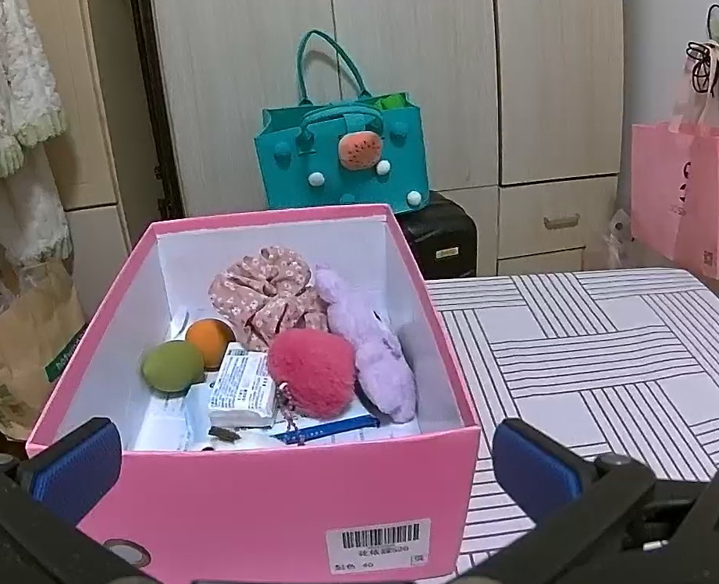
Relative to the camera, the purple plush at x=372, y=344 sits at a depth of 0.39 meters.
The green ball at x=169, y=367 is at a depth of 0.40 meters.
The distance between the lens and the red pompom at x=311, y=371 is 0.36 meters.
The distance from the camera to the striped table at x=606, y=352 is 0.45 meters.
